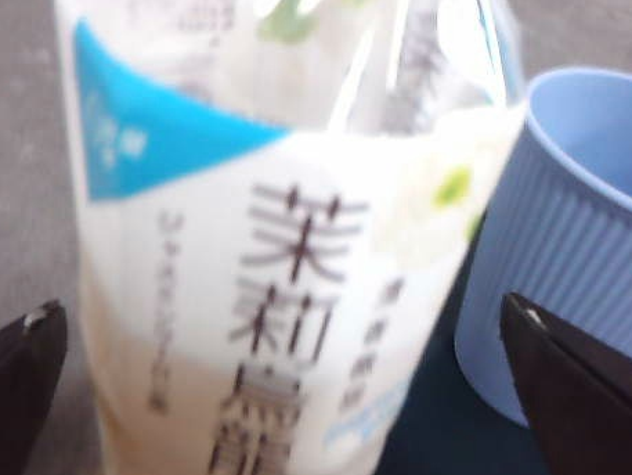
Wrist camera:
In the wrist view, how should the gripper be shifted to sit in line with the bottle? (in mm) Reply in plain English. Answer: 0 mm right and 39 mm up to line up with the bottle.
